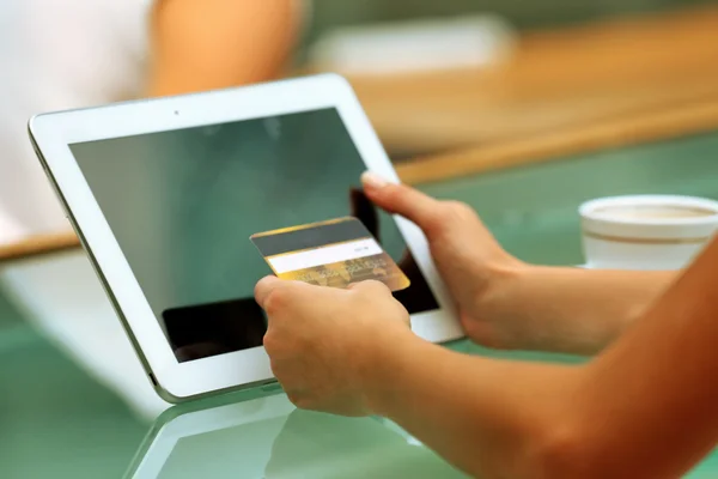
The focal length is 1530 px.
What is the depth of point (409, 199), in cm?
92.1
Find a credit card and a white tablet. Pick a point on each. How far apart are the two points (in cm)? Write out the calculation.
Credit card: at (329, 254), depth ≈ 87.7 cm
White tablet: at (210, 211), depth ≈ 88.7 cm
Offset across the image ≈ 7.4 cm
Depth offset = 88.7 − 87.7 = 1.0 cm
Straight-line distance = √(offset across the image² + depth offset²) = √(7.4² + 1.0²) = 7.5 cm
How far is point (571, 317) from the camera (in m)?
0.85
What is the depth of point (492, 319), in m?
0.88
